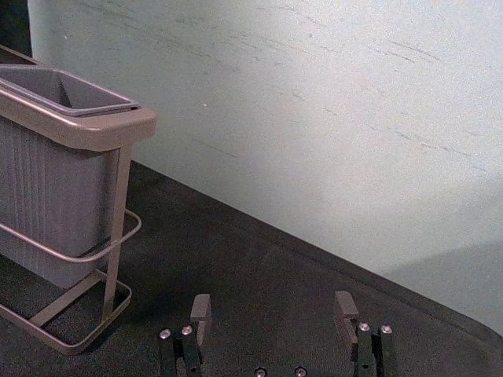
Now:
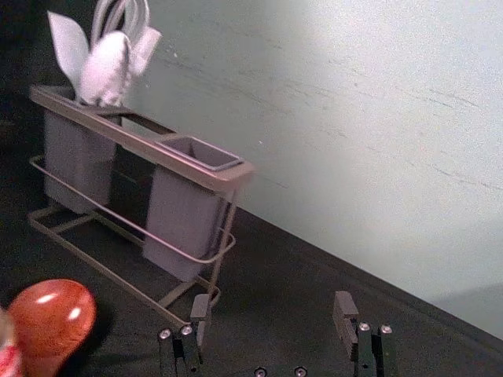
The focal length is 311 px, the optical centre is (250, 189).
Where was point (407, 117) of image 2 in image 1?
[367, 74]
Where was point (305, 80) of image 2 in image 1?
[253, 30]
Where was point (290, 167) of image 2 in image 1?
[239, 134]
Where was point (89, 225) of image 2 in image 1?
out of view
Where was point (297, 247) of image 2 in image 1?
[243, 225]
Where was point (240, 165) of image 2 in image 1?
[132, 111]
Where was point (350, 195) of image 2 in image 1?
[306, 164]
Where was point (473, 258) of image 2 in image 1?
[430, 226]
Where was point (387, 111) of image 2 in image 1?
[345, 66]
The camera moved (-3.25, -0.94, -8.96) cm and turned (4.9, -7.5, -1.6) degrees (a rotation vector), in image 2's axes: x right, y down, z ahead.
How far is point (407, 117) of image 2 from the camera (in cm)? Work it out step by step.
Match in image 1: (367, 74)
Lens distortion: small
Corrected for the turn = (367, 74) rotated by (-4.9, 7.5, 1.6) degrees = (415, 101)
Shift in y = 101 - 117 = -16 px
Pixels from centre = 101 - 189 = -88 px
Depth = (focal length * move down - pixels from centre * move ahead) / shift = (311 * (-0.94) - (-88) * (-8.96)) / (-16) = (-292.34 - 788.48) / (-16) = -1080.82 / (-16) = 67.6 cm
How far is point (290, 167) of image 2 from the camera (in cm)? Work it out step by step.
Match in image 1: (239, 134)
Lens distortion: small
Corrected for the turn = (239, 134) rotated by (-4.9, 7.5, 1.6) degrees = (281, 161)
Shift in x = 281 - 290 = -9 px, too small to triangulate
Depth ~ 81.9 cm
